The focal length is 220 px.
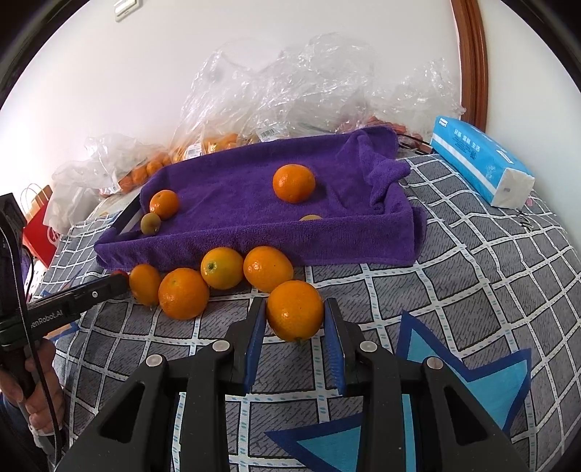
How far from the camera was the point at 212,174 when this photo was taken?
12.55 inches

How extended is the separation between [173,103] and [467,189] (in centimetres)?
58.7

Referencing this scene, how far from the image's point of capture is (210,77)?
30.6cm

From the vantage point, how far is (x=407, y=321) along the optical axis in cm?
12.4

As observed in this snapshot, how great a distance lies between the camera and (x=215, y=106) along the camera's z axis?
0.355 metres

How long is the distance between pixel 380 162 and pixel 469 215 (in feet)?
0.356

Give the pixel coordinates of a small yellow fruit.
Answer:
(311, 218)

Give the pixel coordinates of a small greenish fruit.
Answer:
(151,223)

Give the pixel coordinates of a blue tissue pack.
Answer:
(479, 158)

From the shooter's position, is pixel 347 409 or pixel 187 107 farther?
pixel 187 107

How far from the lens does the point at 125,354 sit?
4.95 inches

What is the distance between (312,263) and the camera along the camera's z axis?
0.170m

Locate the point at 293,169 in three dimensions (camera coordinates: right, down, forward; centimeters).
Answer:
(-0.1, -7.6, 21.1)

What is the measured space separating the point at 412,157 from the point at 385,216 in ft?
0.654

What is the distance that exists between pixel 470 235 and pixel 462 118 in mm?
458

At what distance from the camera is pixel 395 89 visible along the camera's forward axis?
33.5cm

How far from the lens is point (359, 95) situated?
0.884 feet

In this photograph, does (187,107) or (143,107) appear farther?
(143,107)

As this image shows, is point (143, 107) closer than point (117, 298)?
No

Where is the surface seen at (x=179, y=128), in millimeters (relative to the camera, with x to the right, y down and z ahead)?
(-241, -249, 375)
